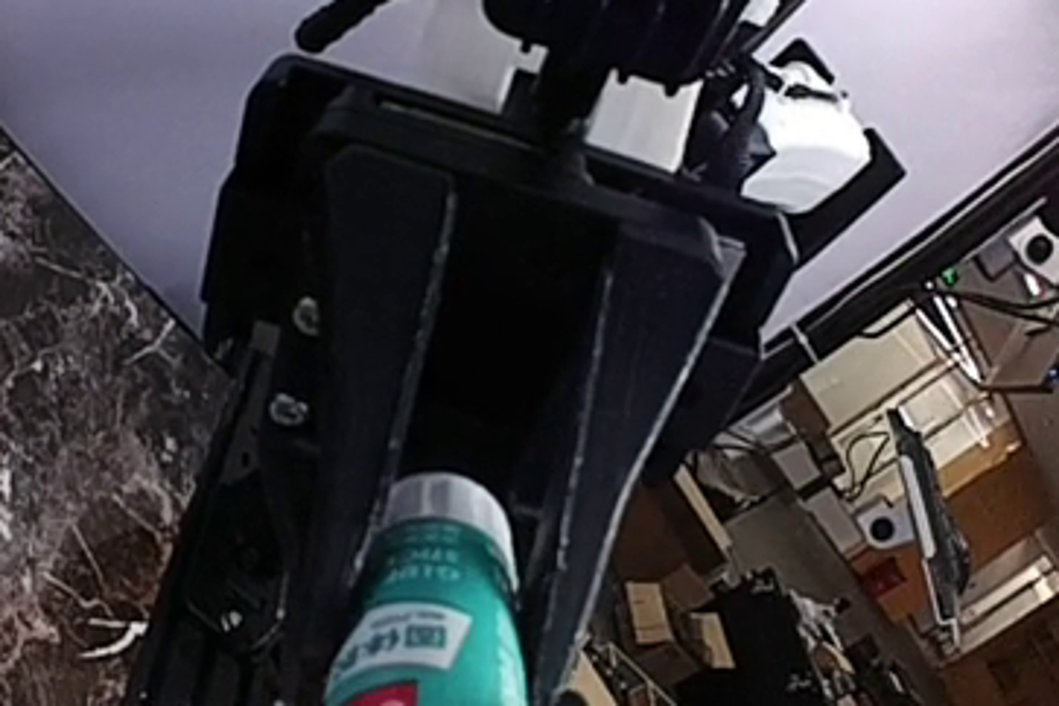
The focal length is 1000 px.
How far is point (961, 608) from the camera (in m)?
0.623
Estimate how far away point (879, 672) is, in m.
3.260
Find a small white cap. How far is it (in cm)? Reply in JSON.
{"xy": [433, 494], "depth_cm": 12.7}
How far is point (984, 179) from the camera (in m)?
0.737
